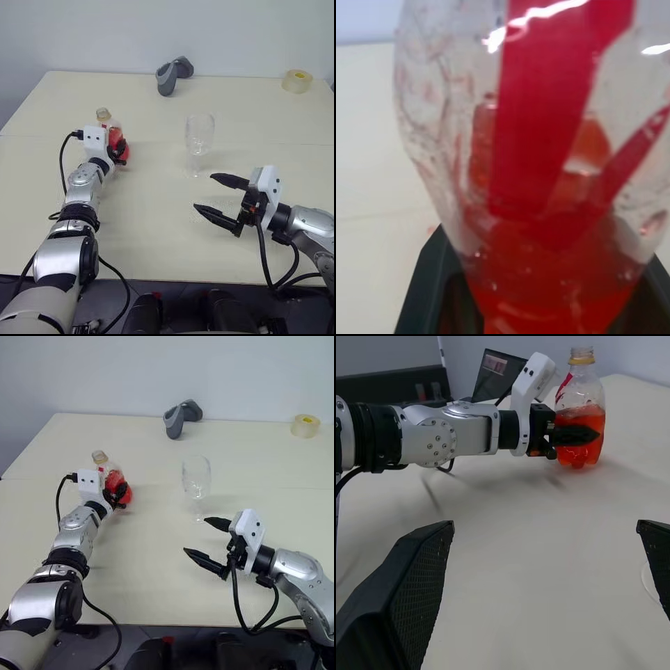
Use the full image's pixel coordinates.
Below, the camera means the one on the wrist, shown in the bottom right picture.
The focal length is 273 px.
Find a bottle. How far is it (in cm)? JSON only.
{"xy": [581, 397], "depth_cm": 32.4}
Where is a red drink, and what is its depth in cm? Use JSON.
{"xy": [576, 452], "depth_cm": 35.8}
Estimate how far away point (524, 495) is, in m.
0.342
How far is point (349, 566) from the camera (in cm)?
26.0
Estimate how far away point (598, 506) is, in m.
0.317
